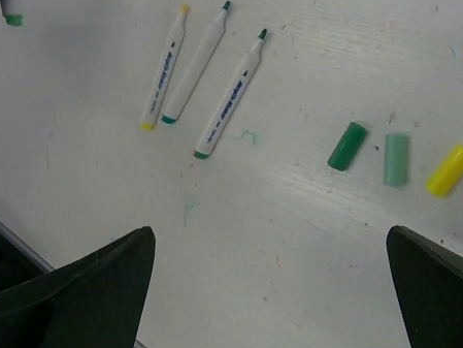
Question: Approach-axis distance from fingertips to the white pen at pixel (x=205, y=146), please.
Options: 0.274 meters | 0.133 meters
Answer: 0.133 meters

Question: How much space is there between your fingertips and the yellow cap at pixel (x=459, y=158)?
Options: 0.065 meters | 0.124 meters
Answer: 0.124 meters

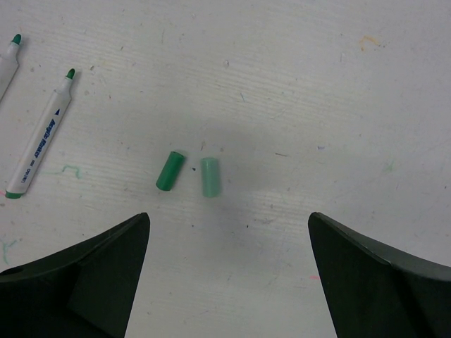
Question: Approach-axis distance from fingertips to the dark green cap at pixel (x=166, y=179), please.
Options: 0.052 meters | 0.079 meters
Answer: 0.052 meters

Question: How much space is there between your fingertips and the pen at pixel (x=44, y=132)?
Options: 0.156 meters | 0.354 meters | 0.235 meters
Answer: 0.156 meters

